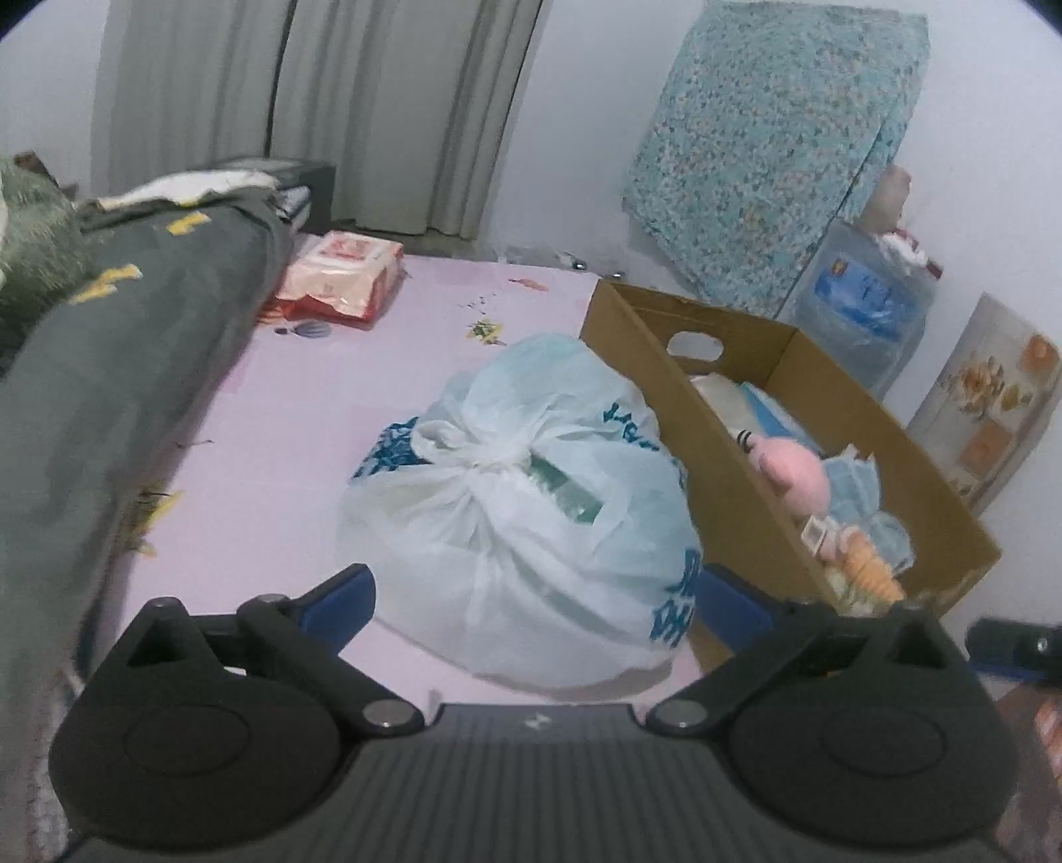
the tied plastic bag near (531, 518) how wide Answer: 18.8cm
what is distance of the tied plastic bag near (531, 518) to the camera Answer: 24.9cm
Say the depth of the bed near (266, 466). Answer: 32.7cm
